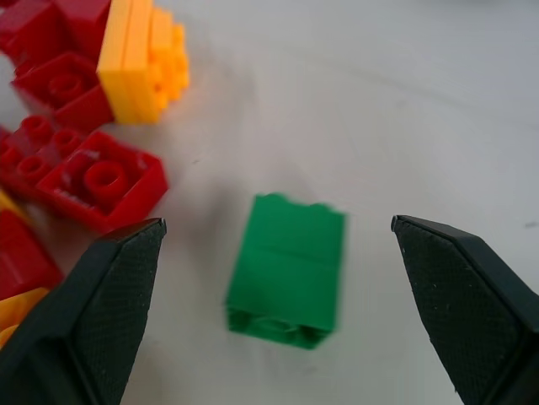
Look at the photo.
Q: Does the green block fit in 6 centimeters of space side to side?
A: yes
